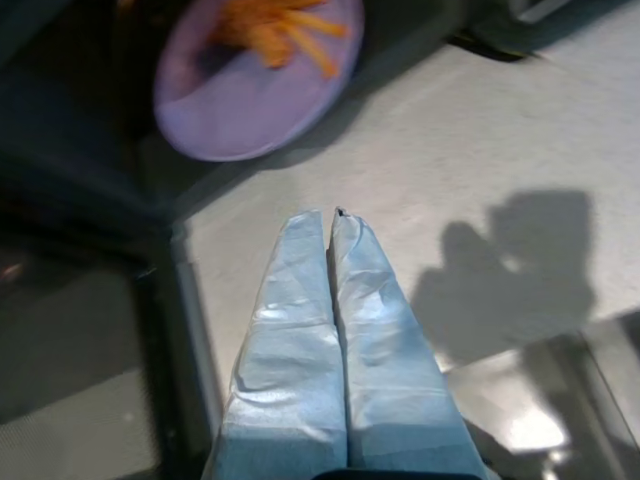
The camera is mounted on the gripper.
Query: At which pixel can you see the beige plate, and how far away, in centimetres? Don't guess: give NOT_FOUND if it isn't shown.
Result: NOT_FOUND
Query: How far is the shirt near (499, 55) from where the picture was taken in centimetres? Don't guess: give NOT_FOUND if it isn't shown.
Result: NOT_FOUND
